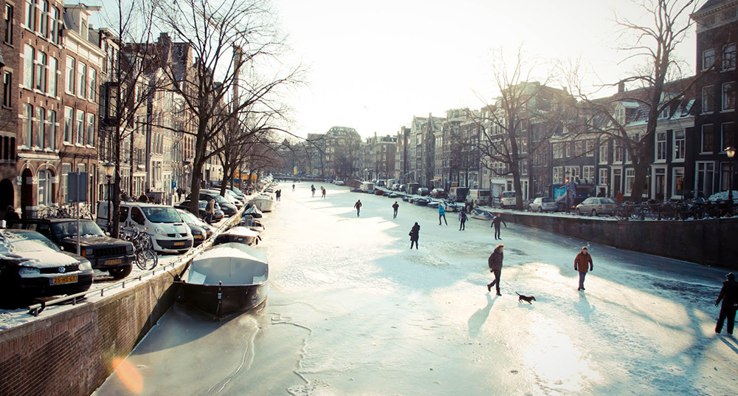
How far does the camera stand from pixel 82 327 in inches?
357

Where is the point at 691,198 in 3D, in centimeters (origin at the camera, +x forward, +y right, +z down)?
(3544, 2298, 3)

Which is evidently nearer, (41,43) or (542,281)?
(542,281)

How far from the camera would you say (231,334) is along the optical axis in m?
13.9

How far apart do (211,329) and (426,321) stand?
6.22 metres

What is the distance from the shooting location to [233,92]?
37156mm

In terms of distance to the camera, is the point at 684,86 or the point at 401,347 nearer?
the point at 401,347

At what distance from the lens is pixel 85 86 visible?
1190 inches

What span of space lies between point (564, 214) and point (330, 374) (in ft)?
106

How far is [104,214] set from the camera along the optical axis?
75.3 ft

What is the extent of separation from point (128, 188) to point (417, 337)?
118 feet

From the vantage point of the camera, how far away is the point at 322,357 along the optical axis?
12.0 m

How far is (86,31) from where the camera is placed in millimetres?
30188

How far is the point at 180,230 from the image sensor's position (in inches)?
798

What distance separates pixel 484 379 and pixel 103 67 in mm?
33098

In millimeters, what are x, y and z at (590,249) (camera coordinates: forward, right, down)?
(29703, 13259, 3067)

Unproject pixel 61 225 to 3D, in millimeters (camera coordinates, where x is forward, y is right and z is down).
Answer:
(13633, -8435, 759)

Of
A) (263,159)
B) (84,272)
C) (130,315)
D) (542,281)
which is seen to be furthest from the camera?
(263,159)

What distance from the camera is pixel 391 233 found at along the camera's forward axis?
35.6 metres

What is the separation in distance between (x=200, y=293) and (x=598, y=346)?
11340mm

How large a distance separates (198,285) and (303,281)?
18.0 feet

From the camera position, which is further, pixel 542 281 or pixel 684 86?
pixel 684 86

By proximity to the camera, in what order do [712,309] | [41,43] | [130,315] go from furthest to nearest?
1. [41,43]
2. [712,309]
3. [130,315]
